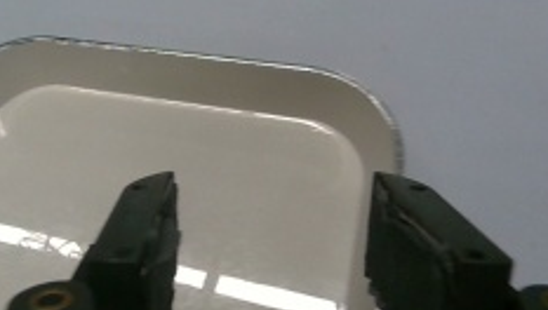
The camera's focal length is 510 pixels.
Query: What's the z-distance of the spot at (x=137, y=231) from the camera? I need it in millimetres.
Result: 78
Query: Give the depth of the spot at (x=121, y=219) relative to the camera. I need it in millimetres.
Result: 82
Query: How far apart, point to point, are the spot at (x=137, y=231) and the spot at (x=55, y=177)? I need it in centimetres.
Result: 10.4
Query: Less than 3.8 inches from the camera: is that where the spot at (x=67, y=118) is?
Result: no
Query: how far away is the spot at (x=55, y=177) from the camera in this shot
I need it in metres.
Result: 0.168
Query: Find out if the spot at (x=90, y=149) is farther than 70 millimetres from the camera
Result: yes
